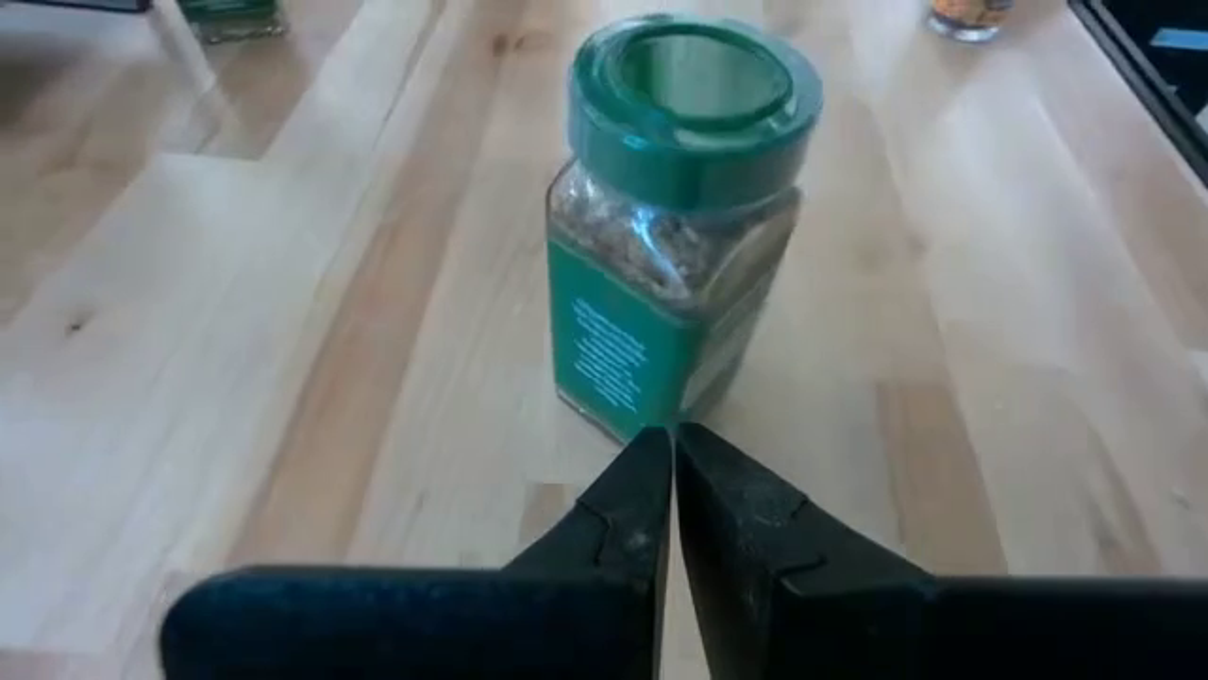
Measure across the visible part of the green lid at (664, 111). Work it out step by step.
Actual size ≈ 4.2 cm
Endpoints: (571, 108), (816, 117)
Size in the image = √((816 − 571)² + (117 − 108)²) = 245 px
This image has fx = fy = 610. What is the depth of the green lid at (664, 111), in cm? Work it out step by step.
Distance = focal length × actual size ÷ size in the image = 610 × 4.2 ÷ 245 = 10.5 cm
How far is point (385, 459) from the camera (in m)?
0.176
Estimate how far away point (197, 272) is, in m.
0.213
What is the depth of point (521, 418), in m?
0.186
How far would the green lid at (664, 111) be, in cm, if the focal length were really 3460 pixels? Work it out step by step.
Distance = focal length × actual size ÷ size in the image = 3460 × 4.2 ÷ 245 = 59.3 cm
